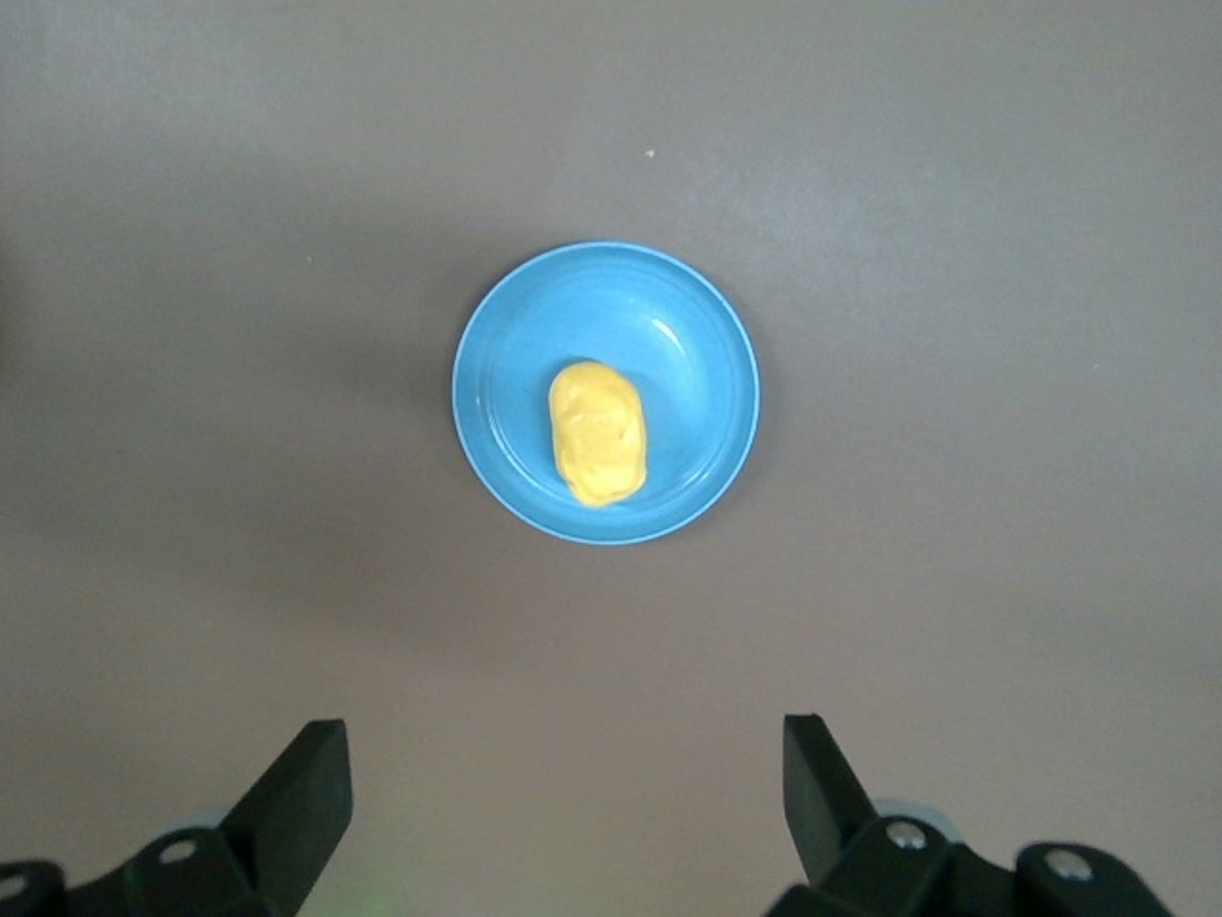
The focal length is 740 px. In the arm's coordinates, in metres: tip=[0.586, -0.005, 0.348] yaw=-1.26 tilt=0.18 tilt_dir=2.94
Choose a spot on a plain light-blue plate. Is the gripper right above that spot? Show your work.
Plain light-blue plate: at (625, 306)
Spot straight below the gripper: (635, 426)
Error right in the picture ≈ -0.009 m
Error up in the picture ≈ 0.070 m
Picture right, in the arm's axes = (cos(yaw), sin(yaw)) = (cos(-1.26), sin(-1.26)) = (0.306, -0.952)
Picture up, in the arm's axes = (-sin(yaw), cos(yaw)) = (0.952, 0.306)
Move = error right · picture right + error up · picture up = -0.009 · (0.306, -0.952) + 0.070 · (0.952, 0.306) = (0.064, 0.030) m
Target = tip + move = (0.586, -0.005) + (0.064, 0.030) = (0.650, 0.025) m
Length of the move = √(0.064² + 0.030²) = 0.071 m
Lined up (within 0.02 m)? 0.071 ≥ 0.02, so no
